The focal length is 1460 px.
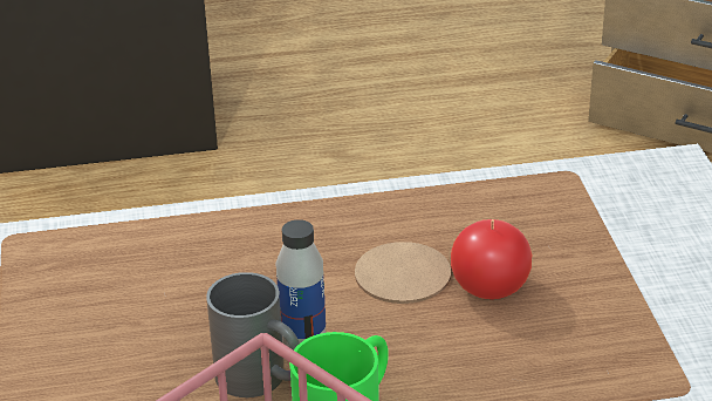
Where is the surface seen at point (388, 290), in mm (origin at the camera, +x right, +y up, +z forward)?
(33, -92, 1503)

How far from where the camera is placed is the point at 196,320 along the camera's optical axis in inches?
58.10

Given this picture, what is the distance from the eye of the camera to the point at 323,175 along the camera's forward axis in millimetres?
2885

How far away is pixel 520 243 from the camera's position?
146.0 centimetres

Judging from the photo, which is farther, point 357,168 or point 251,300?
point 357,168

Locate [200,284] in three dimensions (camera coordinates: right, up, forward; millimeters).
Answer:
(-162, -87, 1525)

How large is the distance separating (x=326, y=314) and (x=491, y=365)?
0.592ft

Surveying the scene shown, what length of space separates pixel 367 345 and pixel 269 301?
0.127m

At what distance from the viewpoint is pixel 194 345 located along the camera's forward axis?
1.444 metres

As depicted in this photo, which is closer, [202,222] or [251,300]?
[251,300]

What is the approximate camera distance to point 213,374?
1.187m

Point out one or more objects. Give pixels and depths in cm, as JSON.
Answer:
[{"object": "mug", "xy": [349, 368], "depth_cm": 133.4}, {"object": "coaster", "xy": [403, 272], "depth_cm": 152.7}, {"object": "bottle", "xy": [301, 281], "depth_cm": 138.5}]

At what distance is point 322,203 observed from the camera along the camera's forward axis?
1641 mm

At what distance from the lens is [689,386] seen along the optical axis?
1.378 metres

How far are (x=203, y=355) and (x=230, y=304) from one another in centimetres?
7.2

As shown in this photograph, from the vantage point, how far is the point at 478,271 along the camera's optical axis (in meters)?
1.449

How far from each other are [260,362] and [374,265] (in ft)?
0.736
